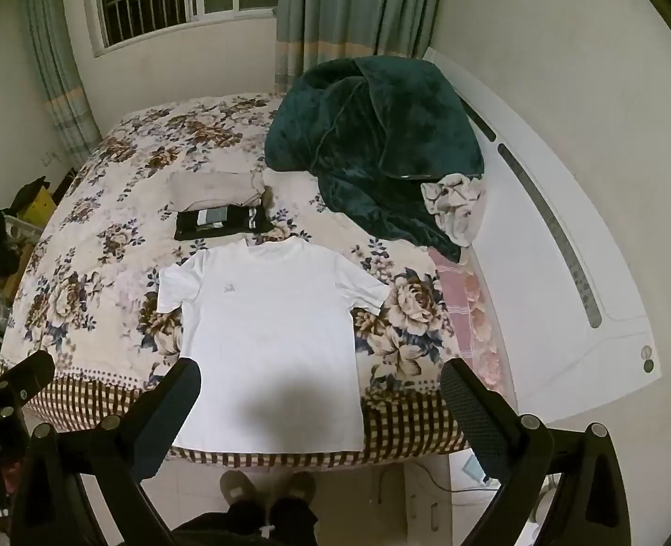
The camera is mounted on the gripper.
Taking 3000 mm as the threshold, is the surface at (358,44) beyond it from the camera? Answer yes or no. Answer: no
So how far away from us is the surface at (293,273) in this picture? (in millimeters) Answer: About 816 mm.
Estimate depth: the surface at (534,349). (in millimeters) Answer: Looks like 673 mm.
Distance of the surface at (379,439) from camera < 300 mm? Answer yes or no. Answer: no
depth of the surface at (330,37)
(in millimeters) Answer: Its depth is about 1245 mm.
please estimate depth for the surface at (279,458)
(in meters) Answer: 0.57 m, roughly.
